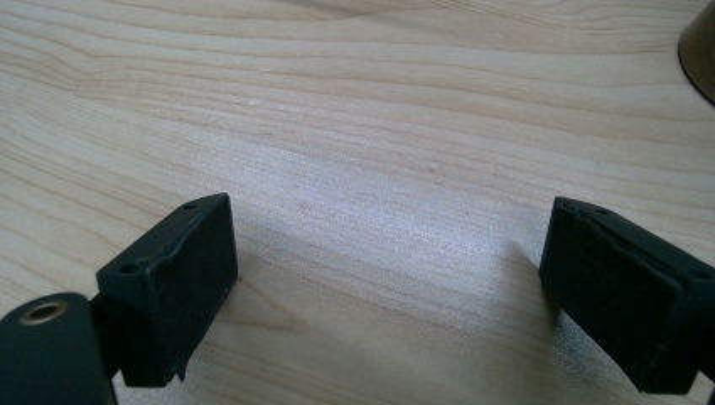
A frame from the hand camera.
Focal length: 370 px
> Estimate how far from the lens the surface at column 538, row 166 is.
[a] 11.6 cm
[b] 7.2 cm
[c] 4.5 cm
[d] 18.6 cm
a
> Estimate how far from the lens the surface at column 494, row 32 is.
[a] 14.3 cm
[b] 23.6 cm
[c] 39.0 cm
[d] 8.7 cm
a
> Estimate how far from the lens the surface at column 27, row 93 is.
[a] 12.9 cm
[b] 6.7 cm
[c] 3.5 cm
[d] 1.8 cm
a
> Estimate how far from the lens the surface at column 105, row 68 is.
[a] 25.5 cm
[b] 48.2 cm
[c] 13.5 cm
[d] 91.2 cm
c
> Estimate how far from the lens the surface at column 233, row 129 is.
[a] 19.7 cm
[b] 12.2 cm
b
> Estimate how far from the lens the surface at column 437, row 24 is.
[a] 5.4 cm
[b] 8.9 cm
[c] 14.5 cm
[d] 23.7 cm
c
